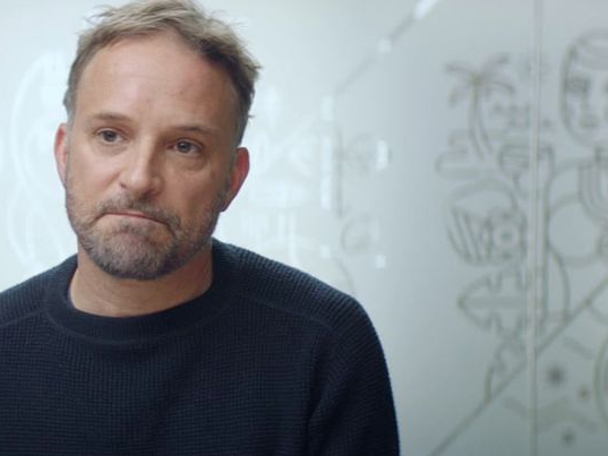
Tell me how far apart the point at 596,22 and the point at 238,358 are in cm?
171

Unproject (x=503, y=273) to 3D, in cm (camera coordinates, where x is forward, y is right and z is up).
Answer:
(294, 43, -10)

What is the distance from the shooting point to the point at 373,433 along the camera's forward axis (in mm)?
1537

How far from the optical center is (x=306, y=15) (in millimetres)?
2855

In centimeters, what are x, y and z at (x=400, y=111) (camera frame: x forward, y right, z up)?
(288, 20, 25)

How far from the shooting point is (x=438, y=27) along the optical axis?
290cm

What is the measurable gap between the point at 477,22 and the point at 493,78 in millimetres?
127

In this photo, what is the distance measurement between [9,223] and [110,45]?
1290mm

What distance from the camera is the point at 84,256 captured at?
1.57 metres

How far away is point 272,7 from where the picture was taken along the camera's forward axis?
9.33ft

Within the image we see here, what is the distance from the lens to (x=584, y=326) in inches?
117

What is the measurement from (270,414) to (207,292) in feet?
0.56

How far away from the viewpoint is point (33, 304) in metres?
1.58

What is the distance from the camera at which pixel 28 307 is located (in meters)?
1.58

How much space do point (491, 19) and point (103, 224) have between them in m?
1.59

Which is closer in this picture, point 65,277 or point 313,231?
point 65,277

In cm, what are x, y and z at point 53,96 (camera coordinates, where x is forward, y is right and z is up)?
(279, -54, 28)

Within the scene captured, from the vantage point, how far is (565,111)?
2.97 meters

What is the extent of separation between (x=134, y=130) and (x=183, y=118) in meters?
0.06

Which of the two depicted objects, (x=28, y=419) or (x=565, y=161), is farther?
(x=565, y=161)
